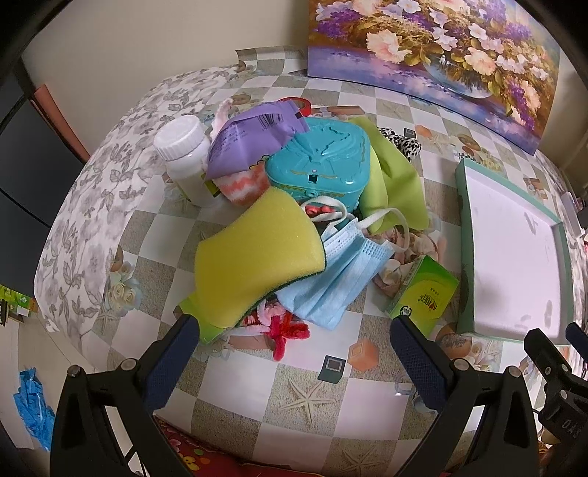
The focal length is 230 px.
What is the depth value of point (192, 330)?
A. 15.1 inches
B. 3.7 inches
C. 5.9 inches
D. 9.5 inches
Answer:
B
Say how far the white bottle seen at (183, 154) is from the purple packet seen at (250, 139).
A. 12.4 inches
B. 26.6 inches
C. 2.7 inches
D. 5.8 inches
Answer:
C
Depth of the orange-white fuzzy sock seen at (242, 183) minus depth of the green carton seen at (422, 289)?
A. 1.7 inches
B. 0.8 inches
C. 0.2 inches
D. 0.4 inches
Answer:
A
Say the depth of the green cloth seen at (393, 183).
A. 6.3 inches
B. 8.9 inches
Answer:
B
Tell me the distance from the viewpoint to the white bottle seen at (183, 154).
A. 4.0 inches
B. 6.9 inches
Answer:
B
Assess if point (323, 80) is at a larger distance from the camera than the empty white tray seen at (465, 228).
A. No
B. Yes
Answer:
B
